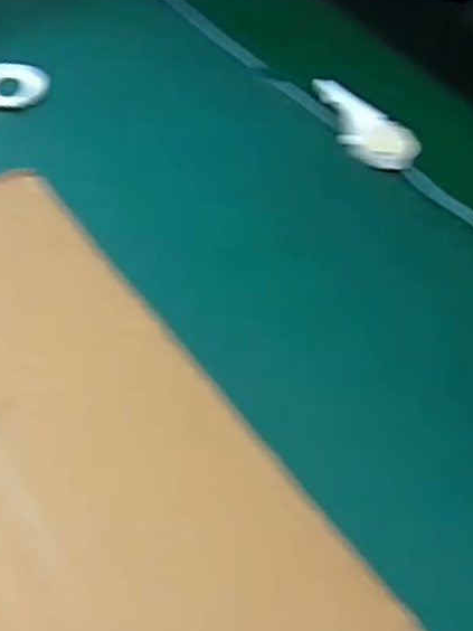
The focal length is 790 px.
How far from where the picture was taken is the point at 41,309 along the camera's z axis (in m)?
0.45

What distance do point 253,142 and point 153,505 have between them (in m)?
0.31

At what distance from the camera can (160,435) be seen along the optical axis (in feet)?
1.38

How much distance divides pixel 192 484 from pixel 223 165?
0.907 ft

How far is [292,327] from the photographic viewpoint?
574 millimetres

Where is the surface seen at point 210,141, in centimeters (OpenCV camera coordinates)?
(-2.0, -13.3, 59.7)

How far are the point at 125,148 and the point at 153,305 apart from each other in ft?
0.40

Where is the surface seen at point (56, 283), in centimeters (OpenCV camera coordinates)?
(-10.5, -1.9, 45.8)

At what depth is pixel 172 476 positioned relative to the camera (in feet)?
1.33

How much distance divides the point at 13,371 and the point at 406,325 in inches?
10.72

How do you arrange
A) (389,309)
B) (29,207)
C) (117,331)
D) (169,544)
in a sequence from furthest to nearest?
(389,309)
(29,207)
(117,331)
(169,544)

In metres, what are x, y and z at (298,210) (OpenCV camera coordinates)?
(0.045, -0.077, 0.582)

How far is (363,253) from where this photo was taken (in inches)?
22.42

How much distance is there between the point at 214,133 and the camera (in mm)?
600

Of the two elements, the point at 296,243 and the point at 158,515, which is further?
the point at 296,243

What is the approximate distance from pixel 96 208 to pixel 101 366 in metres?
0.18

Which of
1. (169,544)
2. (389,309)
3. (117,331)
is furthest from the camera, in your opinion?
(389,309)

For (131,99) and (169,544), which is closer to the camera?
(169,544)

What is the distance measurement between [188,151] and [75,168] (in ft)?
0.28

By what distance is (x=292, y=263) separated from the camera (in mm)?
578

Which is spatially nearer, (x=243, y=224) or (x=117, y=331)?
(x=117, y=331)

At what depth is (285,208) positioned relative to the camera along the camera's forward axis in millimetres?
583

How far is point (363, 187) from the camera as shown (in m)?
0.58
